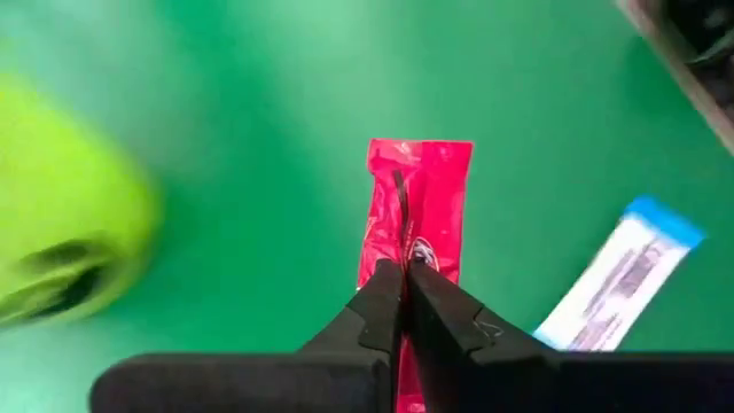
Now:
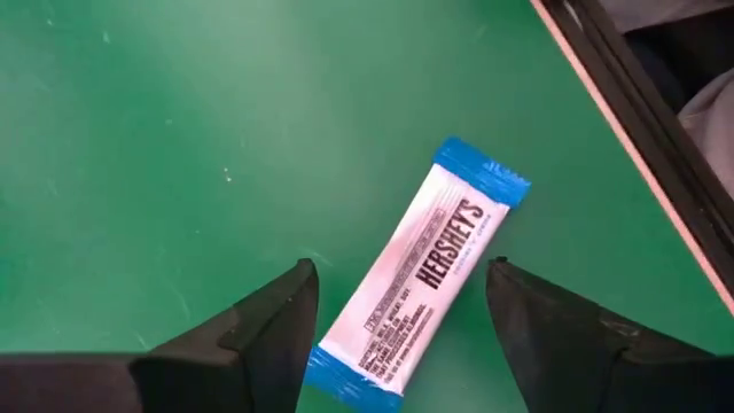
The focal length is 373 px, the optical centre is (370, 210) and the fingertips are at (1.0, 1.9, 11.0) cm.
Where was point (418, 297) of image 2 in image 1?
[613, 306]
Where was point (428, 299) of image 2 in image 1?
[621, 309]
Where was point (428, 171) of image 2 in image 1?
[619, 222]
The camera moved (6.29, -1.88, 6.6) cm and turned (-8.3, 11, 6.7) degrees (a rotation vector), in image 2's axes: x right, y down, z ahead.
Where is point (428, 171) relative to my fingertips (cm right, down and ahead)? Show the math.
In image 1: (619, 222)
Lens distortion: small
Without the rotation = (619, 222) rotated by (8.3, -11, -6.7) degrees = (525, 147)
Parallax in x = 525 - 428 = 97 px
Pixels from centre = 525 - 370 = 155 px
Depth = (focal length * move right - pixels from centre * move ahead) / parallax = (373 * 6.29 - 155 * 6.6) / 97 = (2346.17 - 1023) / 97 = 1323.17 / 97 = 13.6 cm
Right of the camera = (x - centre x) * depth / focal length = (428 - 370) * 13.6 / 373 = 2.1 cm
Down from the camera = (y - centre y) * depth / focal length = (171 - 210) * 13.6 / 373 = -1.4 cm
Offset = (right, down, depth) - fingertips = (2.1, -1.4, 13.6) - (1.0, 1.9, 11.0) = (1.1, -3.3, 2.6) cm
Is that point where the fingertips would close? no
